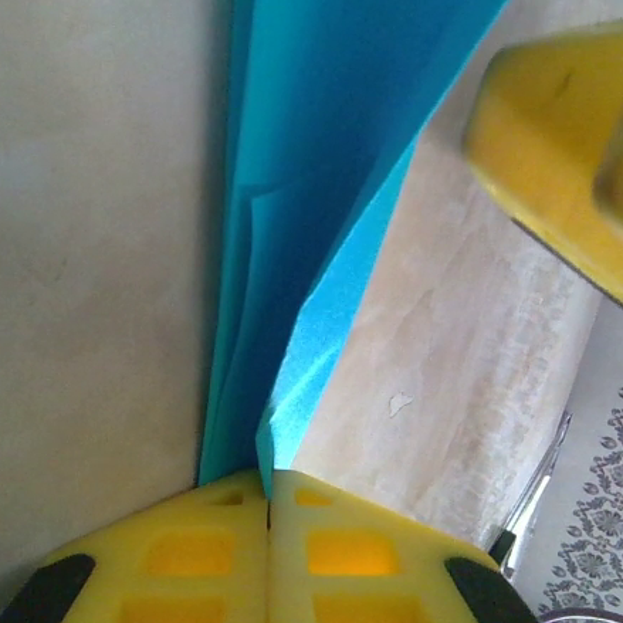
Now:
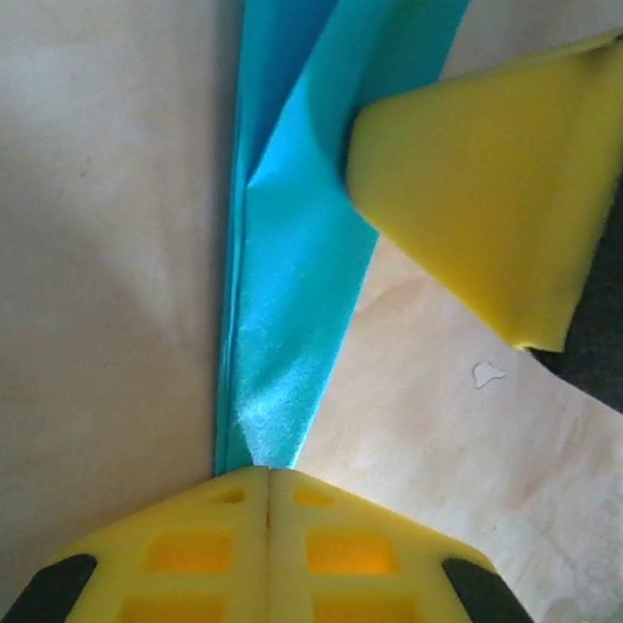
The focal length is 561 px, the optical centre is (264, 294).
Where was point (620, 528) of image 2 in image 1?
[478, 505]
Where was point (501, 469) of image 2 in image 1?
[403, 480]
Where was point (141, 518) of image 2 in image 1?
on the gripper
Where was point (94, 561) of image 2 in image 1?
on the gripper
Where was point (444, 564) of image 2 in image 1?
on the gripper
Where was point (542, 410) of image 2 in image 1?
[437, 422]
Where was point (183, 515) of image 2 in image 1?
on the gripper
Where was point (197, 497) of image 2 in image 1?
on the gripper
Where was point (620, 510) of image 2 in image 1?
[480, 490]
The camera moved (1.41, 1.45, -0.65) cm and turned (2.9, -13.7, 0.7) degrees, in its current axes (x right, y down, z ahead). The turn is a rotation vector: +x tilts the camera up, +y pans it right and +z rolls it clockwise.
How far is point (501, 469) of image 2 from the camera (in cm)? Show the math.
Same point in image 1: (403, 480)
Lens distortion: small
With the camera's turn undone = (403, 480) rotated by (-2.9, 13.7, -0.7) degrees = (565, 529)
Parallax in x = 565 − 501 = 64 px
Pixels from centre = 565 − 264 = 301 px
Depth = (focal length × move right − pixels from centre × move ahead) / parallax = (561 × 1.41 − 301 × (-0.65)) / 64 = (791.01 − (-195.65)) / 64 = 986.66 / 64 = 15.4 cm
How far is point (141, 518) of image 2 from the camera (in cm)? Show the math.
Same point in image 1: it moves with the camera, so can't triangulate
Estimated depth ≈ 7.3 cm
